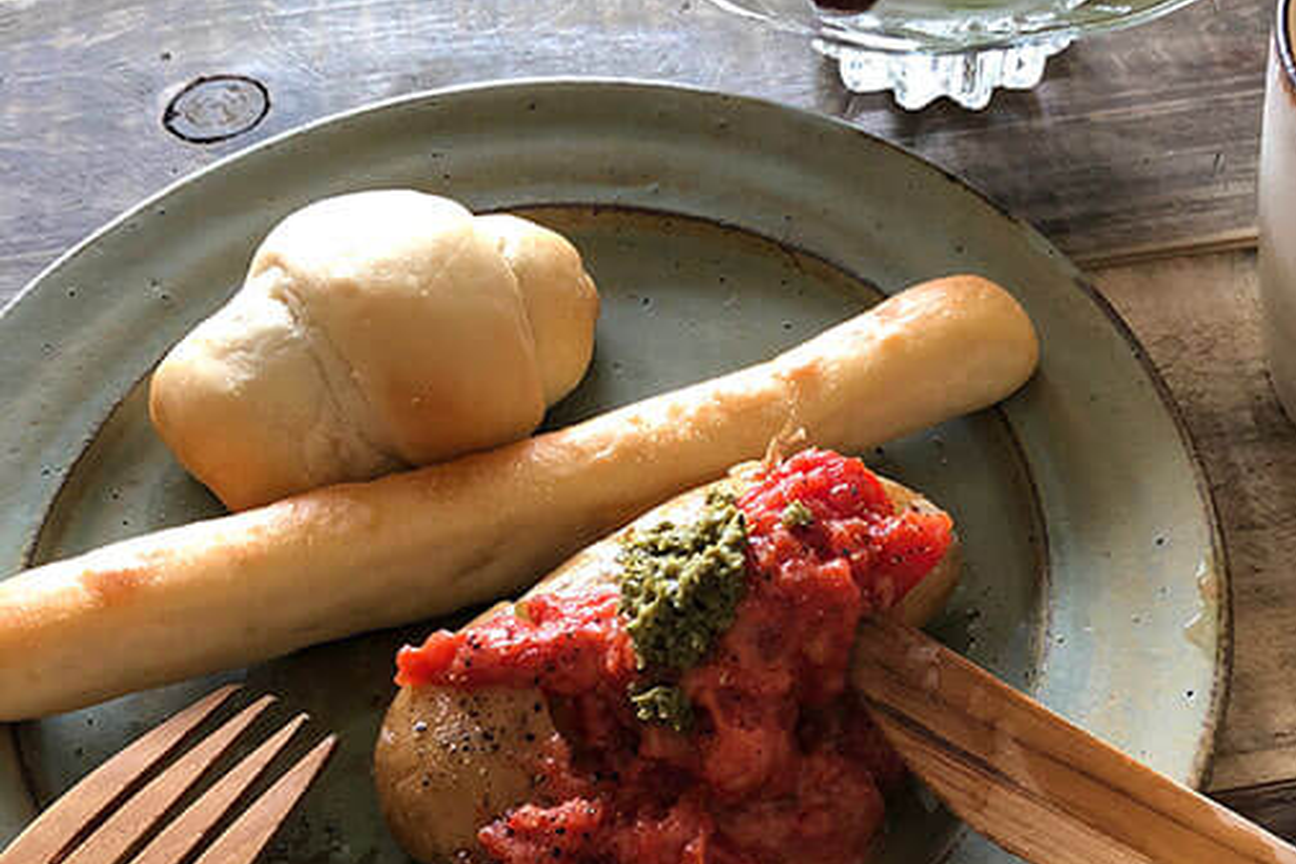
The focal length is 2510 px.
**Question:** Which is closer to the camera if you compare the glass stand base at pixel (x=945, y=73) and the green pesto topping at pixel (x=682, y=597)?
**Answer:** the green pesto topping

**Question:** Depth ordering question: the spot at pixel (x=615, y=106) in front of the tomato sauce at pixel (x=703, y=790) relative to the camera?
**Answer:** no

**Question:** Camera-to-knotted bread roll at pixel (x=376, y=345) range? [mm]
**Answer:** about 462 millimeters

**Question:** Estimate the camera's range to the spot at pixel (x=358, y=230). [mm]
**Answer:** about 471 millimeters

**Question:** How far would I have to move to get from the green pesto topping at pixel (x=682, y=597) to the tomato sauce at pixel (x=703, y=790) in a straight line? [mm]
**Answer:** about 34 millimeters

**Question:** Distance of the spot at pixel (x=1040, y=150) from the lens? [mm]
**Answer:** about 561 millimeters

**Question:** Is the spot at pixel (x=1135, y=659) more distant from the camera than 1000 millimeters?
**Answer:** no

